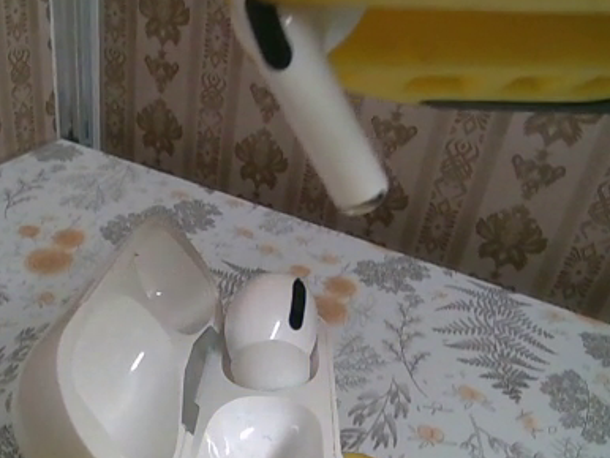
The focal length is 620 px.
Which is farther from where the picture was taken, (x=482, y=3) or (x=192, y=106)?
(x=192, y=106)

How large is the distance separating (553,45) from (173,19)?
0.673m

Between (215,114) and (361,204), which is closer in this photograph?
(361,204)

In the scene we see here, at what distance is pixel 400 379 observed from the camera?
458 millimetres

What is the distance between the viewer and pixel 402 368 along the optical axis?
0.469 meters

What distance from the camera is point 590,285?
629 millimetres

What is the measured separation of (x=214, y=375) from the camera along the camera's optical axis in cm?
8.8

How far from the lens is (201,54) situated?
27.36 inches

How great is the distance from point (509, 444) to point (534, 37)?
1.297ft

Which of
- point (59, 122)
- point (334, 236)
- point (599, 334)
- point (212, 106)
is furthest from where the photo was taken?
point (59, 122)

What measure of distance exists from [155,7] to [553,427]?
0.577 metres

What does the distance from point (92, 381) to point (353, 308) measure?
47.0 cm

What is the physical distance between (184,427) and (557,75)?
63 mm

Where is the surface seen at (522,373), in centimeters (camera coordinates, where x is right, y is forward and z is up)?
(16.7, 48.8, -11.2)

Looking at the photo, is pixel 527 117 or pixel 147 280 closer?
pixel 147 280

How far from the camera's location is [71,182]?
0.641 metres

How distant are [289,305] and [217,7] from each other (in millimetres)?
628

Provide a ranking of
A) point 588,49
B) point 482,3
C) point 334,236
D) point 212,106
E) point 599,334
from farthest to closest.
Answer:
point 212,106 > point 334,236 > point 599,334 > point 588,49 > point 482,3

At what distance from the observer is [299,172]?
706mm

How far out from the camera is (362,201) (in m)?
0.065

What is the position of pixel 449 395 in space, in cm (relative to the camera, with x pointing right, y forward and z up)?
(10.4, 45.2, -12.1)

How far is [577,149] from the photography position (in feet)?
1.916

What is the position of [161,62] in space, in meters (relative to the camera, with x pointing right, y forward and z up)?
(-0.168, 0.720, 0.195)
